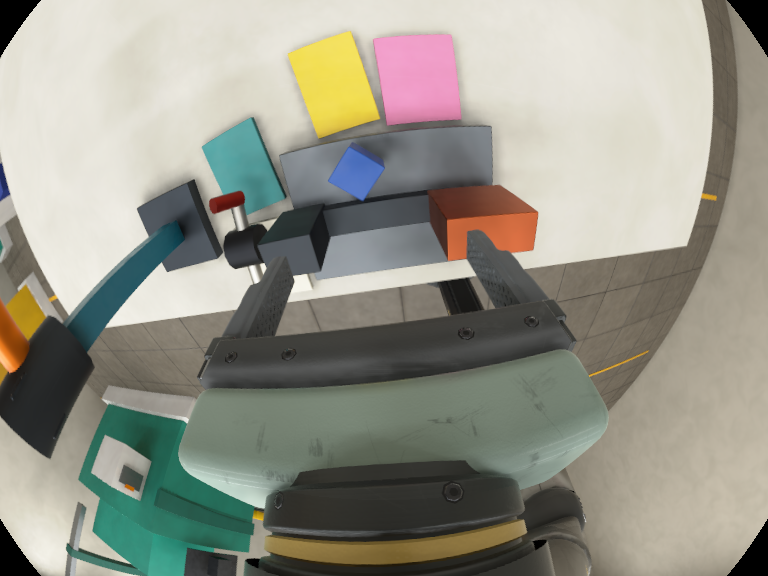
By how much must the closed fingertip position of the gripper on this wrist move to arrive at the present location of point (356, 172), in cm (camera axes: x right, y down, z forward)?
(-3.4, -14.2, 19.0)

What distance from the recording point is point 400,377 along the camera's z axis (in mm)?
64

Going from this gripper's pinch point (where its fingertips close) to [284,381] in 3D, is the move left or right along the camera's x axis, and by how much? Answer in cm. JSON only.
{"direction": "left", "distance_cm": 2.2}

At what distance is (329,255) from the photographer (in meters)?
0.509

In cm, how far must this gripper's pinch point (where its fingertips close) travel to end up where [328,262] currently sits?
37.2

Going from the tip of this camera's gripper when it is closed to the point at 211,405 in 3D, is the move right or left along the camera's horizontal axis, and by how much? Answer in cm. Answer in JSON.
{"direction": "left", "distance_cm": 4.3}

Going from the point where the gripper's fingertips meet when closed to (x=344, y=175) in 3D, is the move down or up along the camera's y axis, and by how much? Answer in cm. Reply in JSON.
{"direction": "up", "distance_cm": 13.8}

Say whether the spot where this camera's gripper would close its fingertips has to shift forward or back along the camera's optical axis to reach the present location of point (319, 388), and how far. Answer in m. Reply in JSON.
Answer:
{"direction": "back", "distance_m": 0.100}

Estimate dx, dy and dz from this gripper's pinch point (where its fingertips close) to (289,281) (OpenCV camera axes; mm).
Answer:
(-54, 15, -5)

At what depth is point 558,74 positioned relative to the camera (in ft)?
1.066

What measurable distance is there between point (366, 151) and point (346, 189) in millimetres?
74

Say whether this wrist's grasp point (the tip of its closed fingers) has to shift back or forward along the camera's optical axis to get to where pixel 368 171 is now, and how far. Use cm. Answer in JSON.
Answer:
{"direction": "forward", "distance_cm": 19.0}

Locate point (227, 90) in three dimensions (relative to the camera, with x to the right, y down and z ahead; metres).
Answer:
(-0.280, -0.354, 0.335)

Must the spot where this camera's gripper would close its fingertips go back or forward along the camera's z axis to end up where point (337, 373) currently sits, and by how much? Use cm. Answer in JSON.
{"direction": "back", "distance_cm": 9.7}

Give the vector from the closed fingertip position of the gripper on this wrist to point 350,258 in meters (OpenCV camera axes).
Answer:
(-0.061, -0.037, 0.353)

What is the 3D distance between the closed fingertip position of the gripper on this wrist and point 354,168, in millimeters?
240

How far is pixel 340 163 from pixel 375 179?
0.054m

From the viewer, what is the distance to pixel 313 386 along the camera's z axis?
6.5 cm

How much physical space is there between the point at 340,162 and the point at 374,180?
5.5cm

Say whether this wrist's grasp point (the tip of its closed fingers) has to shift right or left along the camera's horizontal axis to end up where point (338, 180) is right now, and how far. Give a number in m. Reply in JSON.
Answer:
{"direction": "left", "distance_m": 0.060}
